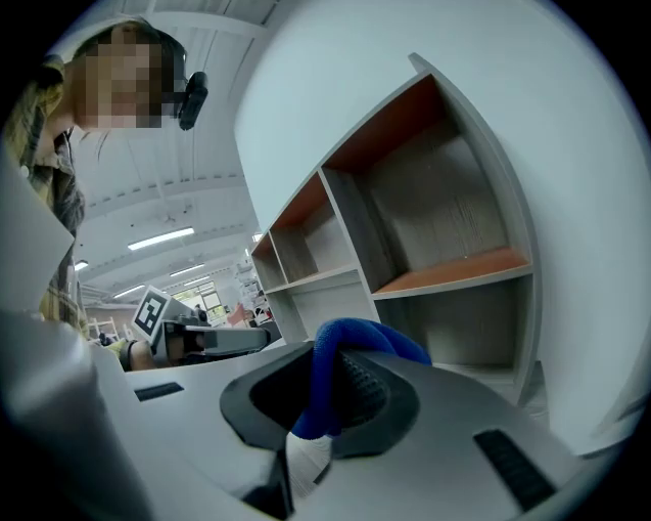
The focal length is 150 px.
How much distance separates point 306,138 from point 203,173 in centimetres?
221.8

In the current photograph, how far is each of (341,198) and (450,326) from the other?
0.380 m

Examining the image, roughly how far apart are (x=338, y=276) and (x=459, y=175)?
414 millimetres

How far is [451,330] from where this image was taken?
28.7 cm

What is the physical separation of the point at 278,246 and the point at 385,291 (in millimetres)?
393

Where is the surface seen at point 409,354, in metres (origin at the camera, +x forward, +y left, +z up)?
(0.095, -0.061, -0.069)

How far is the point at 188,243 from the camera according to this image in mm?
2768

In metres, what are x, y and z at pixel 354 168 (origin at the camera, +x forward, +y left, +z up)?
(0.321, -0.065, 0.210)

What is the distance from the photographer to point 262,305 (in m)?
4.091

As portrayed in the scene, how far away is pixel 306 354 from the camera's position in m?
0.087

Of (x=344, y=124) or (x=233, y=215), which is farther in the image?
(x=233, y=215)

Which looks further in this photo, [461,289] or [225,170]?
[225,170]

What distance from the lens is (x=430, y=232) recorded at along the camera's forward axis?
0.283 meters

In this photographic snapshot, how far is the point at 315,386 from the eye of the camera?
0.280 feet

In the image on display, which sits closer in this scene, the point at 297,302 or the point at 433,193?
the point at 433,193

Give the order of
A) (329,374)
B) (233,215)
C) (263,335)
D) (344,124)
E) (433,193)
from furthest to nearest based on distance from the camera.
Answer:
(233,215) → (344,124) → (433,193) → (263,335) → (329,374)

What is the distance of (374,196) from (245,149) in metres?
0.994

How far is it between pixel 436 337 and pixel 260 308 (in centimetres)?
445.9

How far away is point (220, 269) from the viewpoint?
12.589 ft

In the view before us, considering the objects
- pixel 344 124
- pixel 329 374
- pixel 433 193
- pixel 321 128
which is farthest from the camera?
pixel 321 128

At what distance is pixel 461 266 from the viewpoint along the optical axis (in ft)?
0.691

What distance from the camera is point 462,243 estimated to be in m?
0.242

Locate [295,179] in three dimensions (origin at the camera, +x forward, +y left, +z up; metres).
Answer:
(0.553, 0.114, 0.312)
